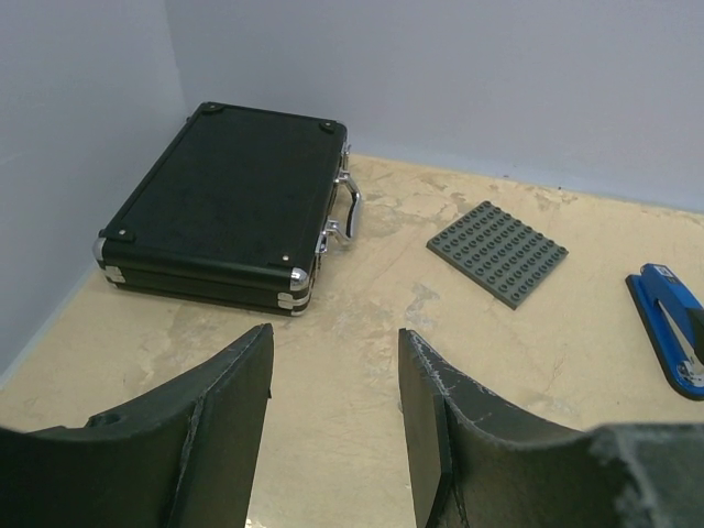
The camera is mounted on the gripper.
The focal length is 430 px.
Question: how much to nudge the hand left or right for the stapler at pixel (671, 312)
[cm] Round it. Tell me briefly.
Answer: About 33 centimetres to the right, I think.

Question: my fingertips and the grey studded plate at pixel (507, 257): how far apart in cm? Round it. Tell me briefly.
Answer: 41 centimetres.

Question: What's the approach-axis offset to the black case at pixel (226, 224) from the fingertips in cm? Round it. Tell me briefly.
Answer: Estimated 24 centimetres.

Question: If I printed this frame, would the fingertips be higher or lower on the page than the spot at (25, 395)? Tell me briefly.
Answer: In the frame, the fingertips appear higher than the spot at (25, 395).

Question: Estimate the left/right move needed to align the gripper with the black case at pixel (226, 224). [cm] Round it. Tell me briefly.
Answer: Maybe 12 centimetres to the left.

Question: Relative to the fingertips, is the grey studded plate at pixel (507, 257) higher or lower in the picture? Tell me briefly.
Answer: The grey studded plate at pixel (507, 257) is higher in the picture.

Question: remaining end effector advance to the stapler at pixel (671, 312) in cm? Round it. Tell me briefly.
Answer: Roughly 17 centimetres.

